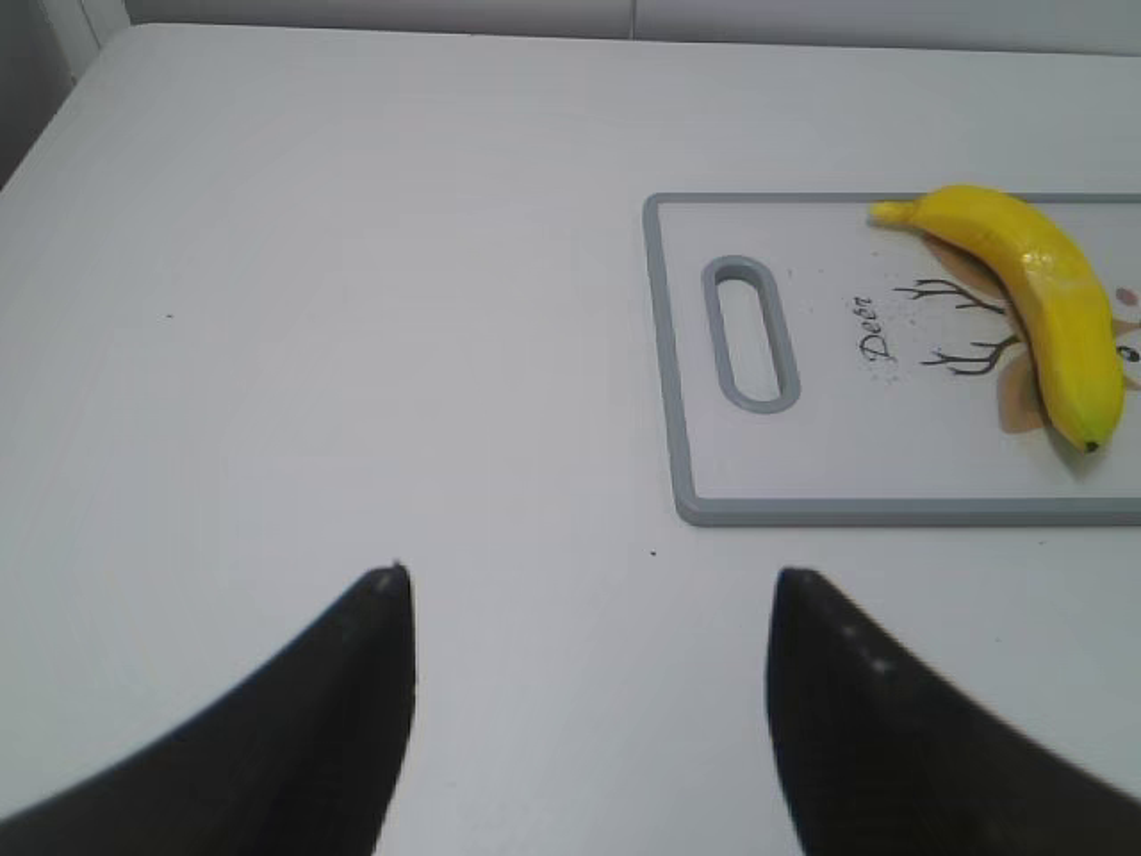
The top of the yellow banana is 4 cm above the work surface.
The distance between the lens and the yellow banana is 43 cm.
